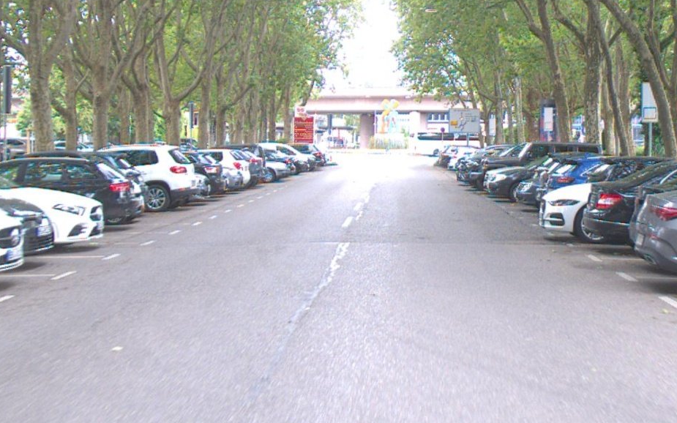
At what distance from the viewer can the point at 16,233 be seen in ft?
45.2

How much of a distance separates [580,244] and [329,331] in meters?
10.1

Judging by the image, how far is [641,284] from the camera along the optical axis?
13475mm

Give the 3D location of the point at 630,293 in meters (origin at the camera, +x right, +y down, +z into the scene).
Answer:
(3.18, 0.85, 12.73)

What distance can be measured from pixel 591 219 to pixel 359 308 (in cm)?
784

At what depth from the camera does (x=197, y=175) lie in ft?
102

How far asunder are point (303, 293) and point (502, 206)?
1946cm

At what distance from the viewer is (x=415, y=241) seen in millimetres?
19604

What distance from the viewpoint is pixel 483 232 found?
22.0 m

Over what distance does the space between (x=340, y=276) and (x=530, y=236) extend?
7508 millimetres

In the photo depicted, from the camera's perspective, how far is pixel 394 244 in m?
19.1

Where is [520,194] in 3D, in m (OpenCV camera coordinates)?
(4.72, -0.42, 30.50)

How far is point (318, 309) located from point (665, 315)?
3.29 metres

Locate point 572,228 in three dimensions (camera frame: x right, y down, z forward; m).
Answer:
(3.96, 0.28, 19.82)

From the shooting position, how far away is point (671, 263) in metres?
12.6

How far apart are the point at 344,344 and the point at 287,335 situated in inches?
22.9

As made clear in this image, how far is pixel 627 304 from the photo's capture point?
11727 mm

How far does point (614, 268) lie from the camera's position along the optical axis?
15.3 meters
